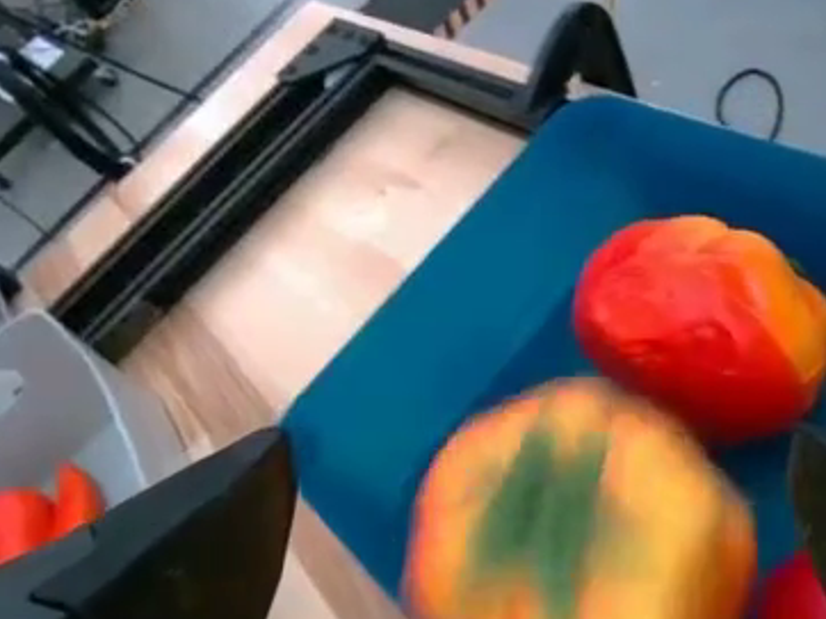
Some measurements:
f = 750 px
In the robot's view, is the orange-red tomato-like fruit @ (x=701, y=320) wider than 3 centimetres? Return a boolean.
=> True
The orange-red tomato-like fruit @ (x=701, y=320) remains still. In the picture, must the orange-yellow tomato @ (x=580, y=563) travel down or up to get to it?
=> Up.
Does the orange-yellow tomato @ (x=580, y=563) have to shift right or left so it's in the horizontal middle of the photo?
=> Left.
